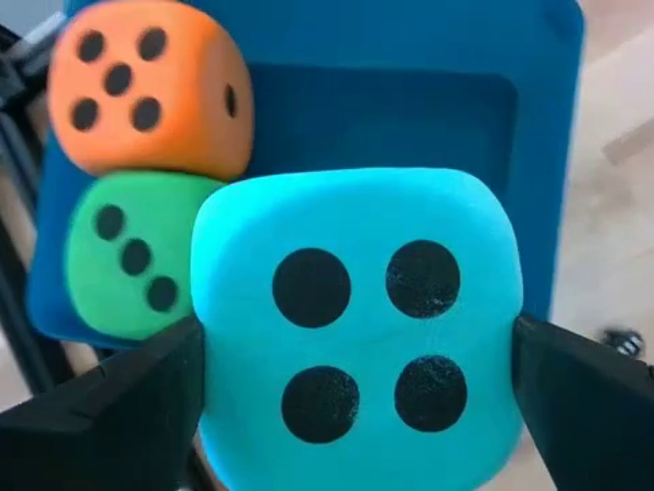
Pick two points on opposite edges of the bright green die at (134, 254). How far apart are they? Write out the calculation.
Actual size ~ 7.7 cm
Opposite edges: (114, 336), (155, 172)
Apparent size = sqrt((155 - 114)**2 + (336 - 172)**2) = 169 px
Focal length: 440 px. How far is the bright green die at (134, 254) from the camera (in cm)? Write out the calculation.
Depth = focal length * actual size / apparent size = 440 * 7.7 / 169 = 20.0 cm
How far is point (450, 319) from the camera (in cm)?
9.8
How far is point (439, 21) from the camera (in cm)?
21.7
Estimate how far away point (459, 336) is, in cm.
9.8
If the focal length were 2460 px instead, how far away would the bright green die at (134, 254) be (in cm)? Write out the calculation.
Depth = focal length * actual size / apparent size = 2460 * 7.7 / 169 = 112.1 cm
